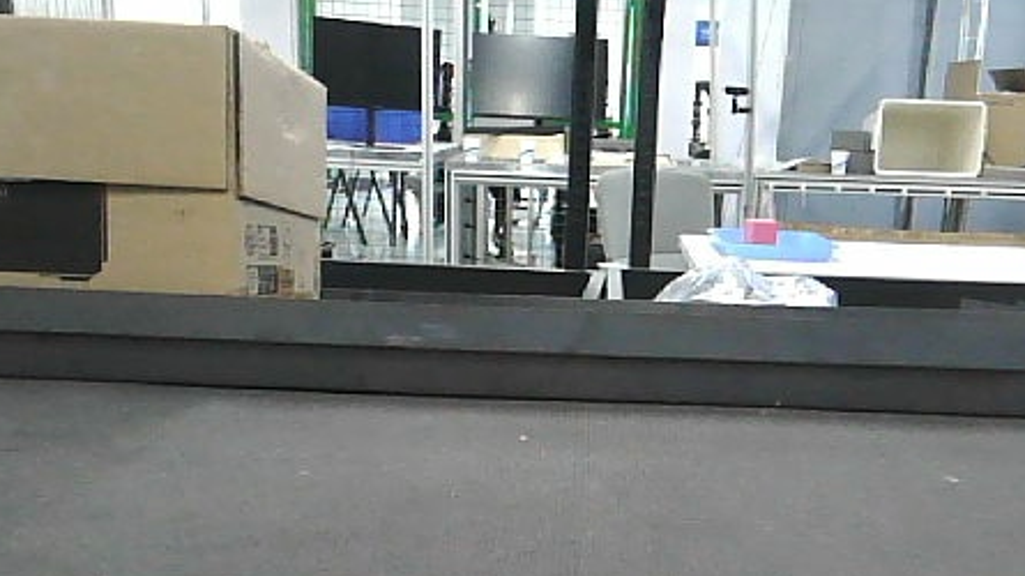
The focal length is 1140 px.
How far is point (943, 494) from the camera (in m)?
0.724
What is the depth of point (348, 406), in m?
0.917
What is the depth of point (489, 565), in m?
0.593
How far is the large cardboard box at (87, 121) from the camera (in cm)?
93.1
